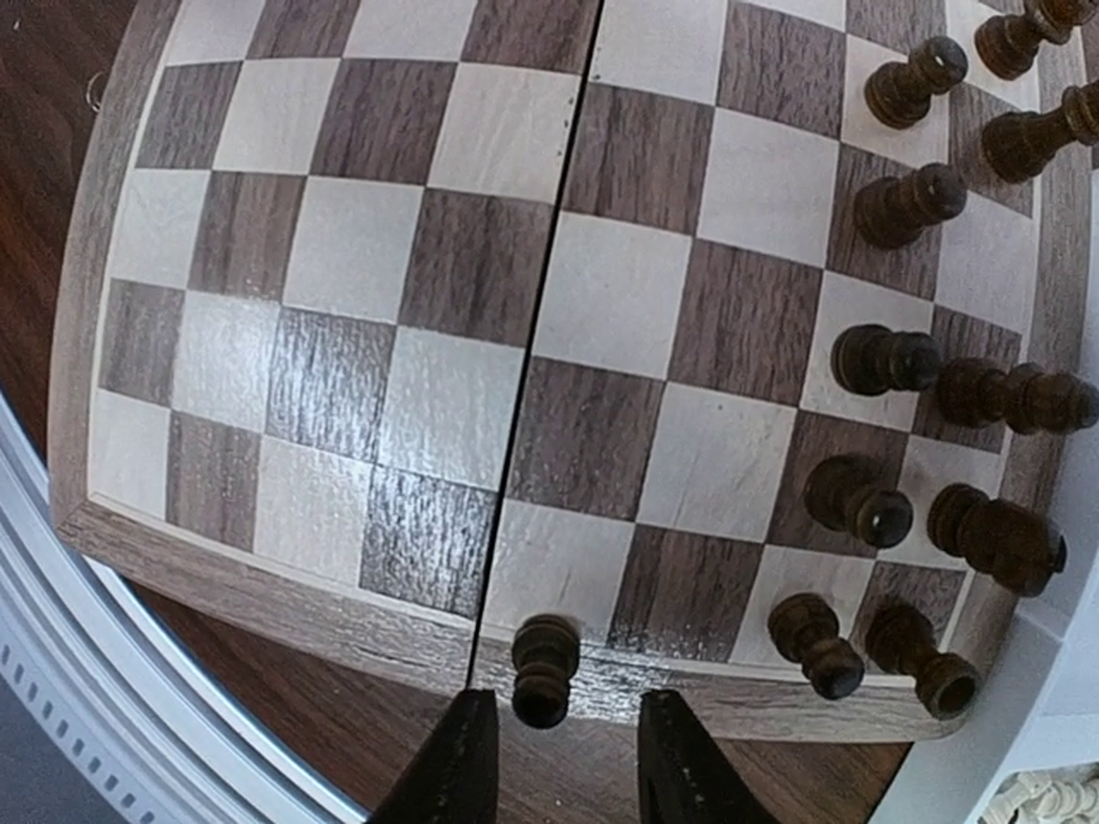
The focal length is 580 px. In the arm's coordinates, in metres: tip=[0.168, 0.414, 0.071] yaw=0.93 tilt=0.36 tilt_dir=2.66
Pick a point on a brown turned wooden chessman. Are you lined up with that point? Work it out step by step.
Brown turned wooden chessman: pixel (1013, 545)
Going straight down, the gripper lands at: (569, 694)
Gap right in the image ≈ 0.089 m
Gap up in the image ≈ 0.026 m
Image right, in the arm's axes = (cos(yaw), sin(yaw)) = (cos(0.93), sin(0.93)) = (0.598, 0.802)
Image up, in the arm's axes = (-sin(yaw), cos(yaw)) = (-0.802, 0.598)
Move = gap right × image right + gap up × image up = 0.089 × (0.598, 0.802) + 0.026 × (-0.802, 0.598) = (0.032, 0.087) m
New position = tip + move = (0.168, 0.414) + (0.032, 0.087) = (0.200, 0.501) m
Length of the move = √(0.032² + 0.087²) = 0.093 m
Lined up (within 0.02 m)? 0.093 ≥ 0.02, so no
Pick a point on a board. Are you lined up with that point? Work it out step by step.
Board: pixel (452, 325)
Going straight down, the gripper lands at: (569, 694)
Gap right in the image ≈ -0.024 m
Gap up in the image ≈ 0.071 m
Image right, in the arm's axes = (cos(yaw), sin(yaw)) = (cos(0.93), sin(0.93)) = (0.598, 0.802)
Image up, in the arm's axes = (-sin(yaw), cos(yaw)) = (-0.802, 0.598)
Move = gap right × image right + gap up × image up = -0.024 × (0.598, 0.802) + 0.071 × (-0.802, 0.598) = (-0.071, 0.023) m
New position = tip + move = (0.168, 0.414) + (-0.071, 0.023) = (0.097, 0.437) m
Length of the move = √((-0.071)² + 0.023²) = 0.075 m
Lined up (within 0.02 m)? 0.075 ≥ 0.02, so no
